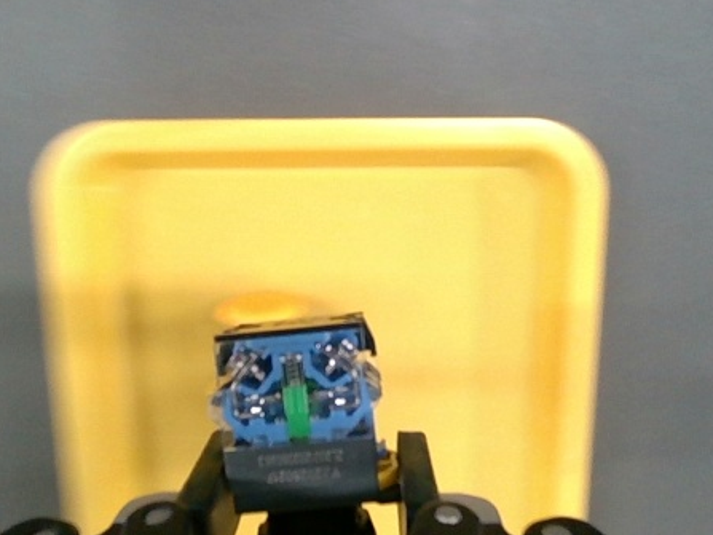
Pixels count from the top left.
does point (59, 7) sit further than 47 centimeters away from the lens
Answer yes or no.

No

What is the distance between the camera and point (594, 125)?

The distance from the camera to point (594, 125) is 31 centimeters.

i need the depth for point (134, 334)

Judging by eye, point (134, 334) is 33 centimeters from the camera.

How far into the scene is point (686, 323), counting from the camera?

Relative to the camera, point (686, 323) sits at a depth of 33 centimeters.

